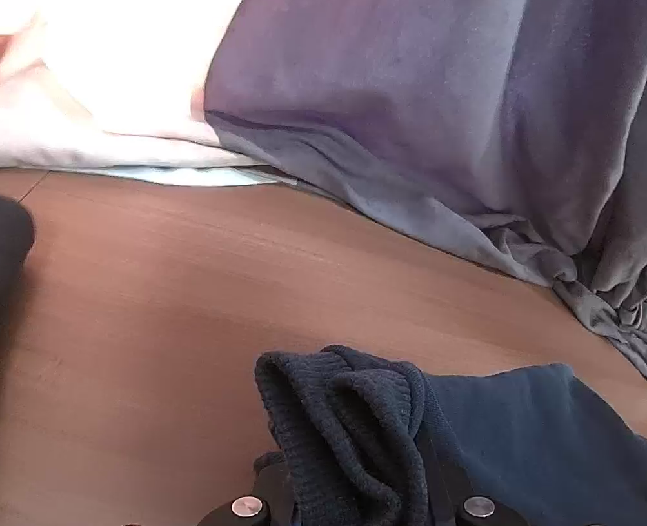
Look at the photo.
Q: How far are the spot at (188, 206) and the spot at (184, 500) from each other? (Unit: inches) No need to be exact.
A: 10 inches
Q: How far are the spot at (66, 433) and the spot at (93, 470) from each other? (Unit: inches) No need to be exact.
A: 1 inch
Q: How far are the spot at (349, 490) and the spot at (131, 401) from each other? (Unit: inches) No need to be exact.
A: 6 inches
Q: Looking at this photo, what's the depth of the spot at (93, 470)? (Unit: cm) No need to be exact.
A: 15 centimetres
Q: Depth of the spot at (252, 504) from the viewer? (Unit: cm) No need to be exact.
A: 8 centimetres
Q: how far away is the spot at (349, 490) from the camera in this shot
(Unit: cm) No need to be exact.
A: 9 centimetres
